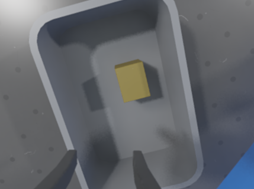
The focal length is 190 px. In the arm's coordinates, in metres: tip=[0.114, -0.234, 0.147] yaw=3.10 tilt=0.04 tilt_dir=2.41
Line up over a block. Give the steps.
Block: pixel (132, 80)
Going straight down, the gripper lands at: (110, 95)
Offset right in the picture ≈ 0.028 m
Offset up in the picture ≈ 0.031 m
Picture right, in the arm's axes = (cos(yaw), sin(yaw)) = (cos(3.10), sin(3.10)) = (-0.999, 0.042)
Picture up, in the arm's axes = (-sin(yaw), cos(yaw)) = (-0.042, -0.999)
Move = offset right × picture right + offset up × picture up = 0.028 × (-0.999, 0.042) + 0.031 × (-0.042, -0.999) = (-0.029, -0.030) m
Goal = tip + move = (0.114, -0.234) + (-0.029, -0.030) = (0.085, -0.264) m
Length of the move = √((-0.029)² + (-0.030)²) = 0.042 m
Lined up to begin with (within 0.02 m)? 0.042 ≥ 0.02, so no
